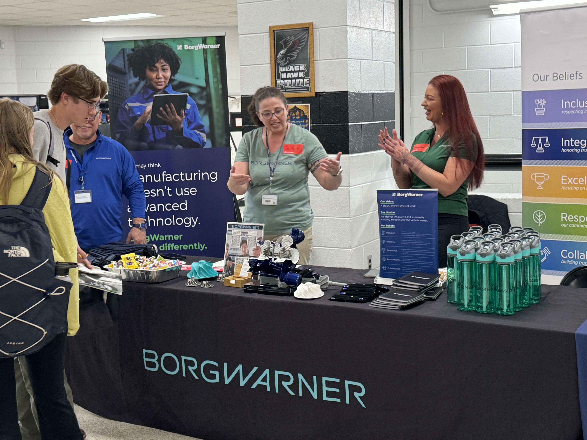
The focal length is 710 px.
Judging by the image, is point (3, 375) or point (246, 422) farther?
point (246, 422)

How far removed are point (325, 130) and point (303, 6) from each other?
0.70m

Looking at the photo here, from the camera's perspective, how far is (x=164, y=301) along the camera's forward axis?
9.40ft

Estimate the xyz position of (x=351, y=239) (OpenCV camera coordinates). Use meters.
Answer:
(0.33, 0.11, 4.08)

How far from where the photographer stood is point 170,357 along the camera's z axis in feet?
9.50

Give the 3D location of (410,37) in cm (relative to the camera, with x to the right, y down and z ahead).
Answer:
(107, -167, 656)

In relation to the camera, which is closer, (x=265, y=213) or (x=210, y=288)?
(x=210, y=288)

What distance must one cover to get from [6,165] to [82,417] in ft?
5.08

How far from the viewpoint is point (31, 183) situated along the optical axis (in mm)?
2125

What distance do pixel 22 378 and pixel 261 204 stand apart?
1.29 meters

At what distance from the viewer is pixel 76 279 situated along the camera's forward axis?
2.30m

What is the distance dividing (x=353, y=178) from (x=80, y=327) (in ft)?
6.10

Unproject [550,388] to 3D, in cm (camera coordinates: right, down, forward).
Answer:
(78, 51, 218)

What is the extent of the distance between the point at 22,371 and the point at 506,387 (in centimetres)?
181

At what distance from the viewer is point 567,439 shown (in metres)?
2.19

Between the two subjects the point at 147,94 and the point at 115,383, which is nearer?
the point at 115,383

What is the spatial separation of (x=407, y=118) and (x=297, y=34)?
9.14 ft

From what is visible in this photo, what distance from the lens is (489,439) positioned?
230 centimetres

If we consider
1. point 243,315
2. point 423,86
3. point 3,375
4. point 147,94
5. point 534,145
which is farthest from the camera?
point 423,86

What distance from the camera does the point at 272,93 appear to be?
3.24 meters

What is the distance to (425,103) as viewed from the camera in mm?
3296

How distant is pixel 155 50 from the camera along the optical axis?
4.23 m

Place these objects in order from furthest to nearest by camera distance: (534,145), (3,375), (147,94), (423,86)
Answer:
(423,86), (147,94), (534,145), (3,375)
